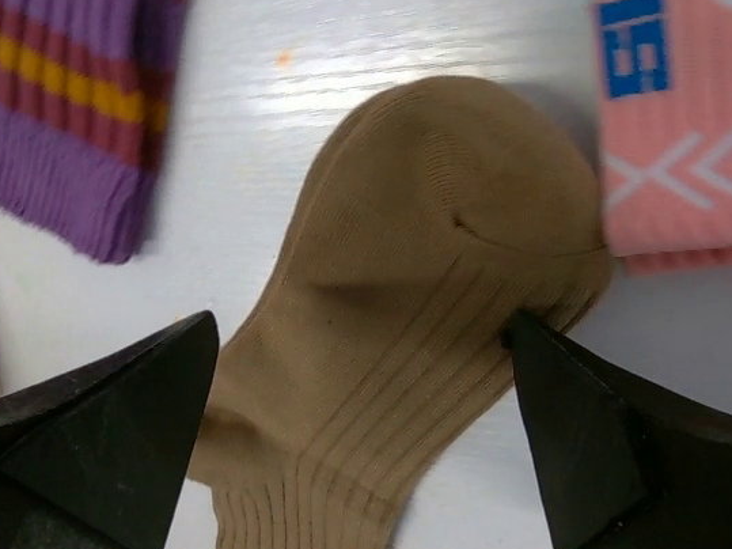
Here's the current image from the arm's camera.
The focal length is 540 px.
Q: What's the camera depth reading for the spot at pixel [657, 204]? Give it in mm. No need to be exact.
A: Roughly 105 millimetres
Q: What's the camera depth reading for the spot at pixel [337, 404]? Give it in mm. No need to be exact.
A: Roughly 176 millimetres
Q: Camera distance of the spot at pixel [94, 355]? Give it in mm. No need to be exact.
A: Roughly 237 millimetres
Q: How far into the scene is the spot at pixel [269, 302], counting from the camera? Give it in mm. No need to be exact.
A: Roughly 171 millimetres
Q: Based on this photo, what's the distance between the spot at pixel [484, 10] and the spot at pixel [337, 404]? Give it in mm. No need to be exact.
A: Roughly 123 millimetres
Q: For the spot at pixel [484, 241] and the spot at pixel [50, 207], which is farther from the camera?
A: The spot at pixel [50, 207]
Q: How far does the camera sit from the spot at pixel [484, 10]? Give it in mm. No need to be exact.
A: Roughly 128 millimetres
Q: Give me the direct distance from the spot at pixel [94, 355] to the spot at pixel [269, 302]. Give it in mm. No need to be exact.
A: Roughly 113 millimetres
